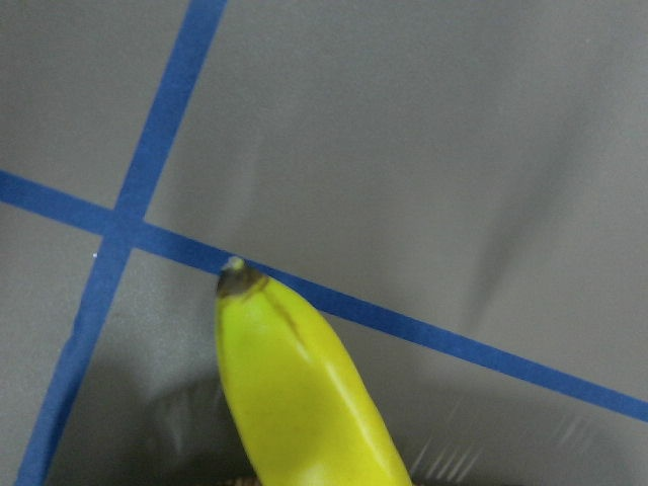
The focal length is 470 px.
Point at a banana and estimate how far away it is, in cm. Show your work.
Location: (309, 422)
Endpoints: (232, 414), (349, 358)
Size in the image = √((349 − 232)² + (414 − 358)²) = 130 px
Physical size ≈ 3.7 cm
Distance from the camera = focal length × physical size ÷ size in the image = 470 × 3.7 ÷ 130 = 13.4 cm
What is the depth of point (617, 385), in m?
0.226
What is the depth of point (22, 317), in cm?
16.3
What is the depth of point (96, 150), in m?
0.151
